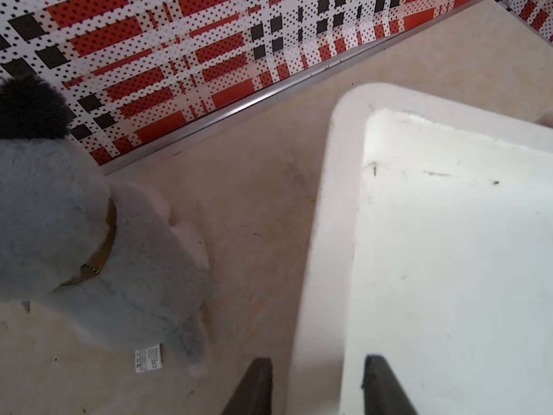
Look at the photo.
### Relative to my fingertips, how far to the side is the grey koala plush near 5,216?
Left by 18.0 cm

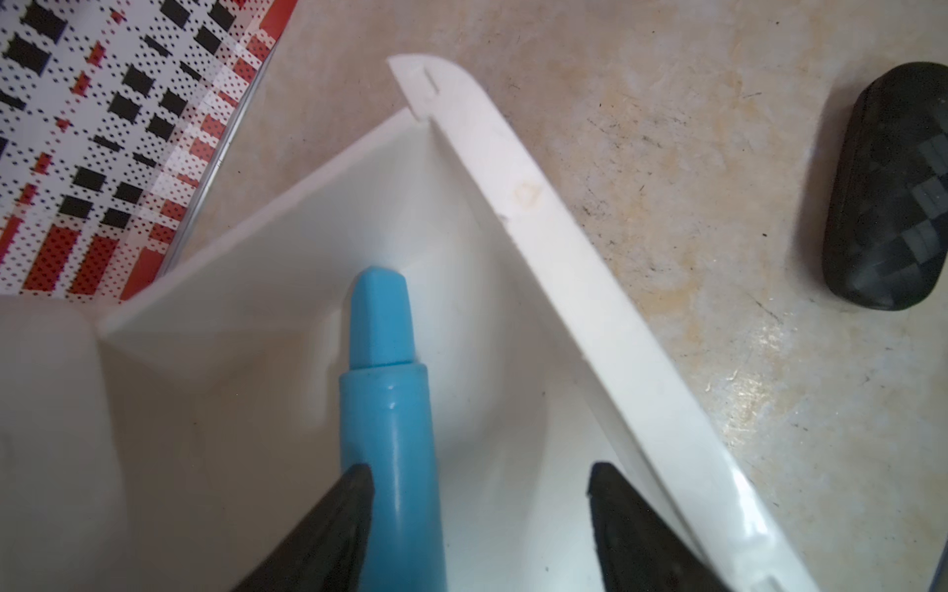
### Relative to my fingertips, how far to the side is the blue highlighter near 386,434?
Left by 3.0 cm

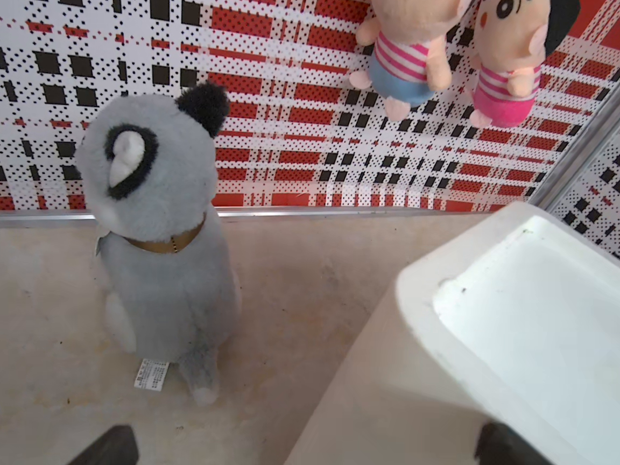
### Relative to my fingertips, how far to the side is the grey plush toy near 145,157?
Left by 10.9 cm

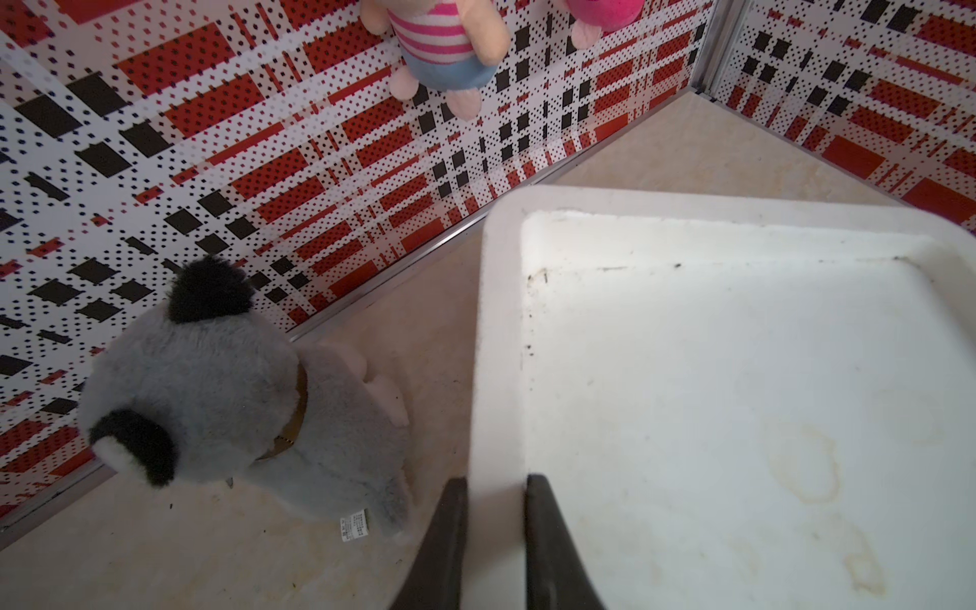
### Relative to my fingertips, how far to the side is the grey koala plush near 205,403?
Left by 16.9 cm

